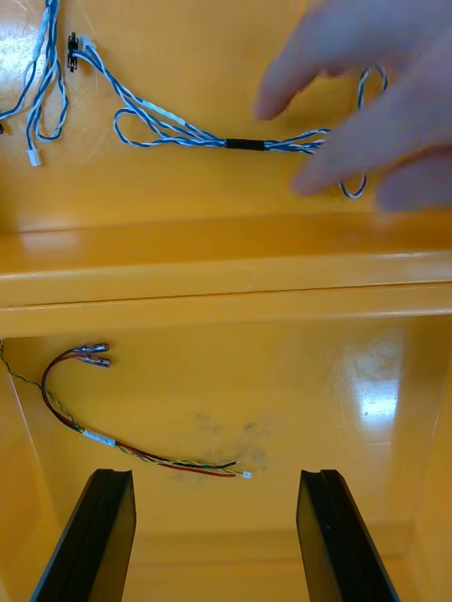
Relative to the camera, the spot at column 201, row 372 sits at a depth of 0.25 metres.
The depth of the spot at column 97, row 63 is 0.18 metres.
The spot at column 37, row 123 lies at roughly 0.19 metres from the camera.
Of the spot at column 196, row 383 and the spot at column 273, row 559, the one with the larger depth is the spot at column 273, row 559.
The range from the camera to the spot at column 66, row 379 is 0.25 metres.
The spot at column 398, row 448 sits 0.28 metres from the camera.
